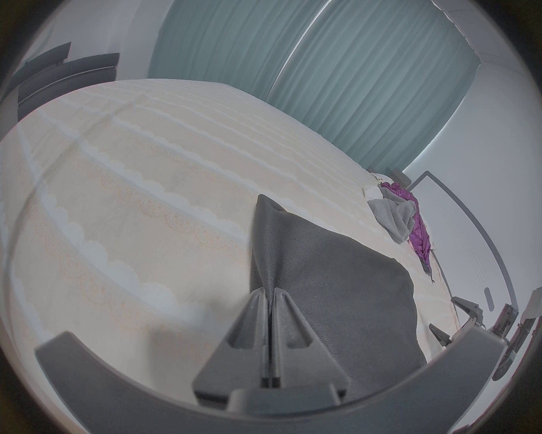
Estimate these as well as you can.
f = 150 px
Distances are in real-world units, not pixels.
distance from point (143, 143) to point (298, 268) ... 240 mm.
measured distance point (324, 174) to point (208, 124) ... 300 mm.
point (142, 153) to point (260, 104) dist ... 855 mm.
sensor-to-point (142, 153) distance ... 131 mm.
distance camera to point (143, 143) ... 140 mm.
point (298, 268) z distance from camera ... 130 mm.
